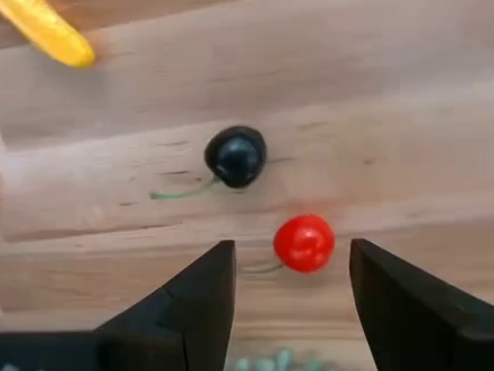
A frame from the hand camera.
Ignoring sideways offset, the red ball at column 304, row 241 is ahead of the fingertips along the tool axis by four centimetres.
